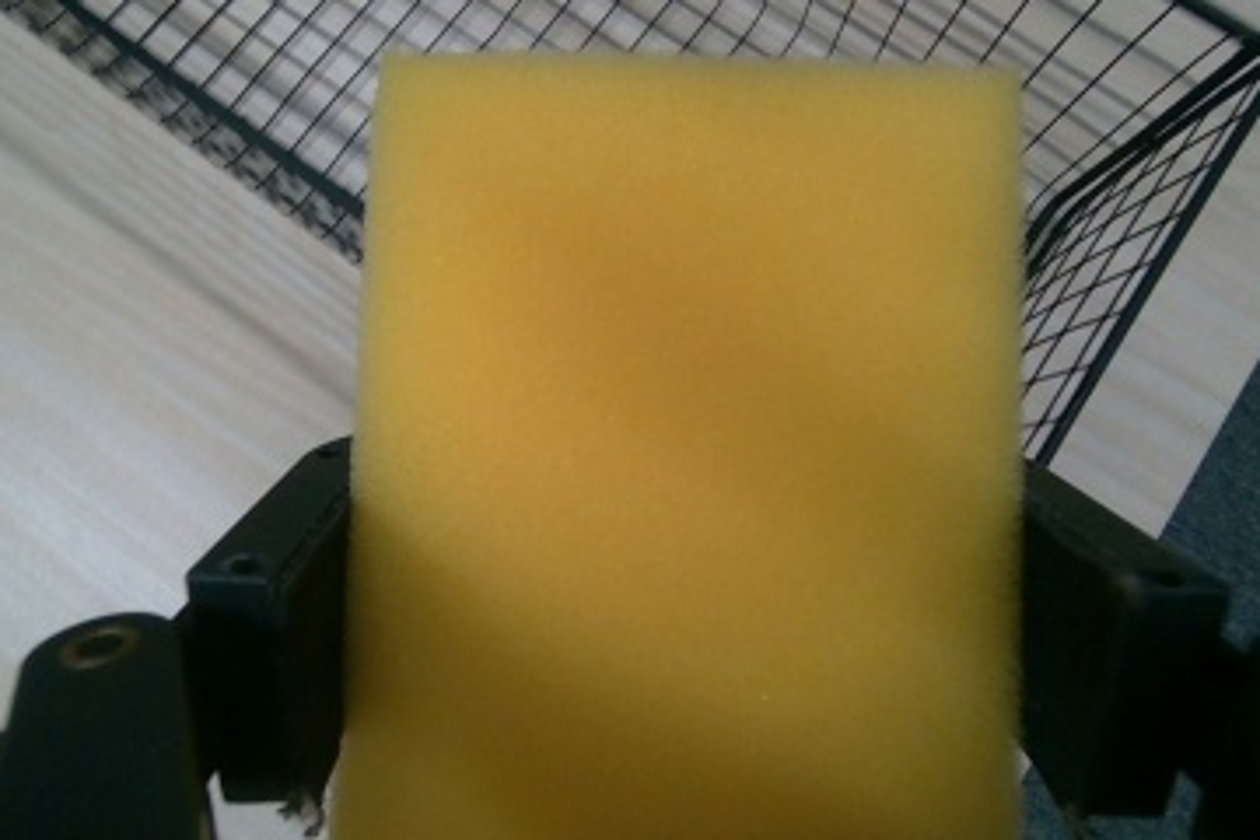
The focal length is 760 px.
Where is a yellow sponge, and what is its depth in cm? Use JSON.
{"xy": [691, 456], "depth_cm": 7.4}
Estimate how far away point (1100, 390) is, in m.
0.220
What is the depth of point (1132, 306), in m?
0.144
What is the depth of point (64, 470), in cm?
21.5
